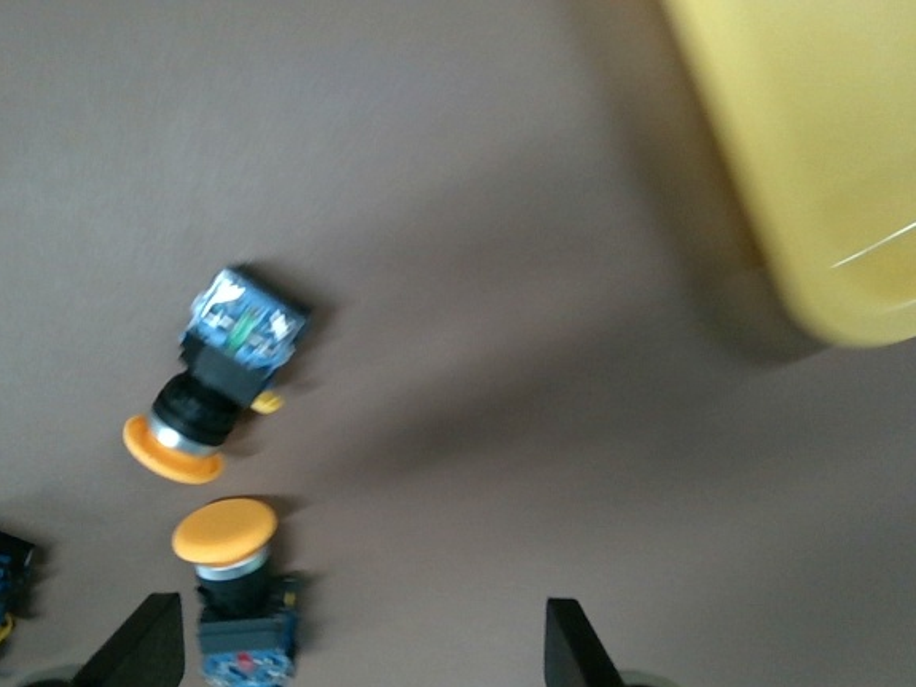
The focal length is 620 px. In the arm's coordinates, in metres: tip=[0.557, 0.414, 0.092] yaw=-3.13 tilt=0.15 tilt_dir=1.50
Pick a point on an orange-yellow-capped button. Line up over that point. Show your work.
Orange-yellow-capped button: at (223, 533)
Going straight down, the gripper lands at: (384, 468)
Gap right in the image ≈ -0.062 m
Gap up in the image ≈ -0.017 m
Image right, in the arm's axes = (cos(yaw), sin(yaw)) = (cos(-3.13), sin(-3.13)) = (-1.000, -0.012)
Image up, in the arm's axes = (-sin(yaw), cos(yaw)) = (0.012, -1.000)
Move = gap right · image right + gap up · image up = -0.062 · (-1.000, -0.012) + (-0.017) · (0.012, -1.000) = (0.062, 0.018) m
Target = tip + move = (0.557, 0.414) + (0.062, 0.018) = (0.619, 0.432) m
Length of the move = √(0.062² + 0.018²) = 0.065 m
Lined up before the move (within 0.02 m)? 0.065 ≥ 0.02, so no
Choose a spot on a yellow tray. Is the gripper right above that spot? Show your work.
Yellow tray: at (805, 80)
Going straight down, the gripper lands at: (384, 468)
Gap right in the image ≈ 0.152 m
Gap up in the image ≈ 0.146 m
Image right, in the arm's axes = (cos(yaw), sin(yaw)) = (cos(-3.13), sin(-3.13)) = (-1.000, -0.012)
Image up, in the arm's axes = (-sin(yaw), cos(yaw)) = (0.012, -1.000)
Move = gap right · image right + gap up · image up = 0.152 · (-1.000, -0.012) + 0.146 · (0.012, -1.000) = (-0.150, -0.148) m
Target = tip + move = (0.557, 0.414) + (-0.150, -0.148) = (0.407, 0.266) m
Length of the move = √((-0.150)² + (-0.148)²) = 0.211 m
Lined up (within 0.02 m)? 0.211 ≥ 0.02, so no
